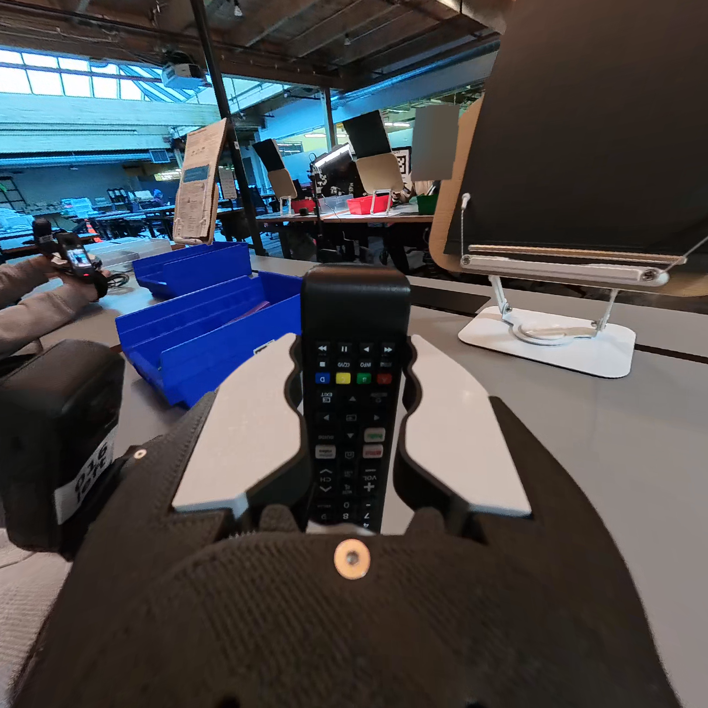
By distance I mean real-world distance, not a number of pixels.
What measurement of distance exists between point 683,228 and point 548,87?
0.231 m

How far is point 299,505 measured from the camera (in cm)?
15.6

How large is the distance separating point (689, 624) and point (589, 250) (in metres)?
0.328

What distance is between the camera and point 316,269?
12.0cm

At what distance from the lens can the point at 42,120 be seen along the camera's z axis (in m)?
4.642

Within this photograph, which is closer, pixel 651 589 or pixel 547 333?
pixel 651 589

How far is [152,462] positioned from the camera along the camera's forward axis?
70 mm

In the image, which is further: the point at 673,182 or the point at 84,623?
the point at 673,182

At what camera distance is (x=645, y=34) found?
1.016 ft

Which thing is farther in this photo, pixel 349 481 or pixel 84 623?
pixel 349 481

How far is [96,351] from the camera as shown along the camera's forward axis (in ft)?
0.413

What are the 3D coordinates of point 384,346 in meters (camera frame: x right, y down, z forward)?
(0.013, -0.003, 0.126)

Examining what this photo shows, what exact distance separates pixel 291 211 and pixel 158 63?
14.739ft

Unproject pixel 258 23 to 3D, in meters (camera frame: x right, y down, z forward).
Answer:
(-1.544, -5.353, 4.810)

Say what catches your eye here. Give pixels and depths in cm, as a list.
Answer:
- white label (86, 476): 14.2 cm
- black remote control (354, 402): 13.6 cm

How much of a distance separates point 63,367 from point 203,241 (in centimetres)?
119.9

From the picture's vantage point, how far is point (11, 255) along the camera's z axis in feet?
8.872

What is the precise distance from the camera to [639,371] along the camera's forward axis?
1.267ft
